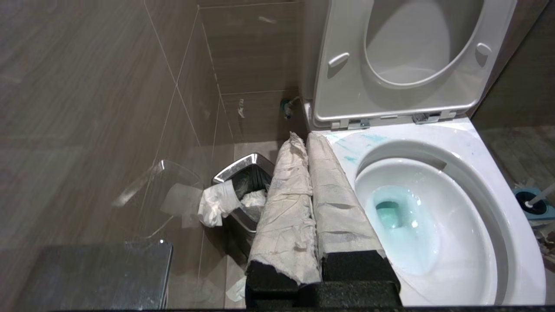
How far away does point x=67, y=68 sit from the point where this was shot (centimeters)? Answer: Estimated at 25.5 centimeters.
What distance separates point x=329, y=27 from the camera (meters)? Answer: 0.515 meters.
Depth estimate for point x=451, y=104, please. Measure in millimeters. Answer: Roughly 652 millimeters.
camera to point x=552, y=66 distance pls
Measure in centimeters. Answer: Maybe 92.1 centimeters.
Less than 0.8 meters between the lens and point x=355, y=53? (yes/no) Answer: Yes.
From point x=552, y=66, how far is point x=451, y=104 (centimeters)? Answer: 60.0 centimeters or so.
